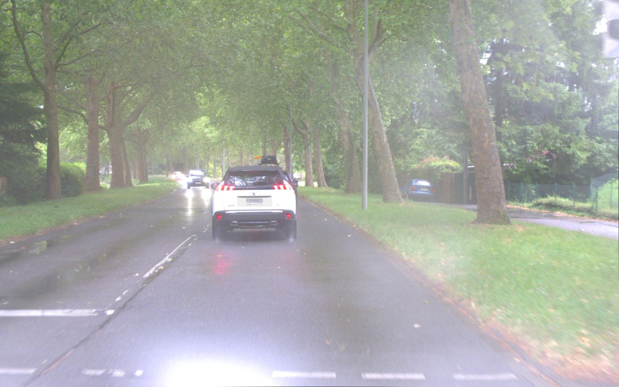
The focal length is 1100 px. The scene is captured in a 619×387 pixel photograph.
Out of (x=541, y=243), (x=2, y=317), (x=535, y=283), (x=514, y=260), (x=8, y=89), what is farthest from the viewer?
(x=8, y=89)

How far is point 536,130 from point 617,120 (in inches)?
177

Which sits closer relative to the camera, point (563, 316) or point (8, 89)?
point (563, 316)

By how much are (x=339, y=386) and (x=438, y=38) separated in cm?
3511

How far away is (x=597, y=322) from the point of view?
30.9 ft

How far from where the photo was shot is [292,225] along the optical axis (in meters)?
22.2

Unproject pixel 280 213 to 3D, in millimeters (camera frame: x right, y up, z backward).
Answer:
(-538, -462, -22013)

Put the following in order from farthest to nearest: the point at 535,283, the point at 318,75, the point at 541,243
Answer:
1. the point at 318,75
2. the point at 541,243
3. the point at 535,283

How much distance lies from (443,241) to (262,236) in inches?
158

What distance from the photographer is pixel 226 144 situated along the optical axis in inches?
866

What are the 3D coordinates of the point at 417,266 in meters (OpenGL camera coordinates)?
(1.66, -1.16, -16.73)

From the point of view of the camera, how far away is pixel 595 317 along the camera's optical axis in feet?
31.3

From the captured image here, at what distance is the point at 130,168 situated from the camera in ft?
255

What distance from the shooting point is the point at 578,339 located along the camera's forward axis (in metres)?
8.66

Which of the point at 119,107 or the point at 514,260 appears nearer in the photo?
the point at 514,260

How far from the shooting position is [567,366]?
821 centimetres

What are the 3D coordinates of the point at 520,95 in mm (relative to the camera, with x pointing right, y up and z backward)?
(9844, 4315, -51102)

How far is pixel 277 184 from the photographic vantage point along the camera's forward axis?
72.6ft

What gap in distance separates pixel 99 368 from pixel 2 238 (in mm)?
14159

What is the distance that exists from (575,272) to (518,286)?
1.83 meters

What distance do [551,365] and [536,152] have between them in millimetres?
41937

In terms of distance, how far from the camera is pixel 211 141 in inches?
865

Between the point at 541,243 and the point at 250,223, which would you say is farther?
the point at 250,223
